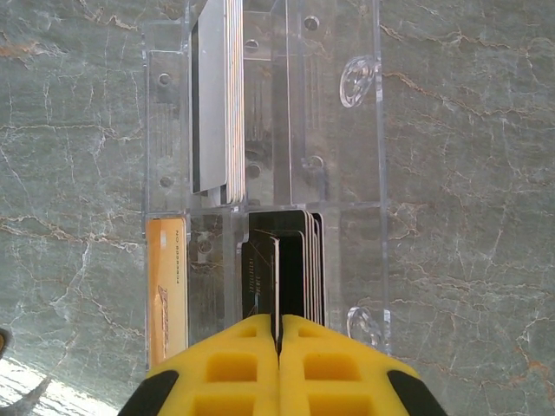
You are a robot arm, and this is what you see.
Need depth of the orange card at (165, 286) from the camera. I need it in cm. 17.1
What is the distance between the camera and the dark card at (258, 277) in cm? 13.2
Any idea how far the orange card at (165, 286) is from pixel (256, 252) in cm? 6.4
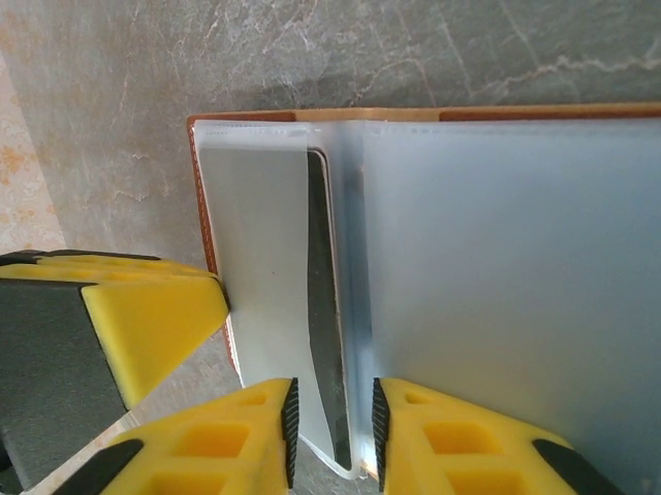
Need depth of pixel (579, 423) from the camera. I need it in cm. 6.2
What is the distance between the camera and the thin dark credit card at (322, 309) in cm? 9.2
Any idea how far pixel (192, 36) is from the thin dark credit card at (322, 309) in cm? 10.0
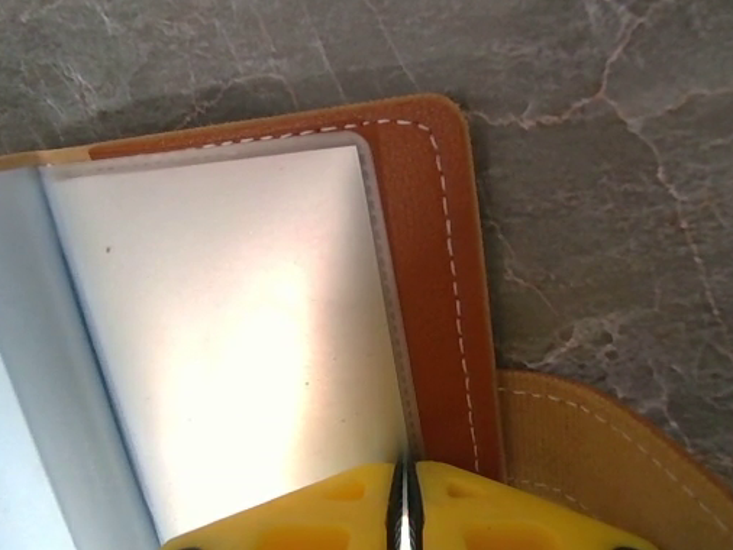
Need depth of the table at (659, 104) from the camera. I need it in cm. 6.6
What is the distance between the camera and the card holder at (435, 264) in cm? 7.8
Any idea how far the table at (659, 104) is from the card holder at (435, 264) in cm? 3.4
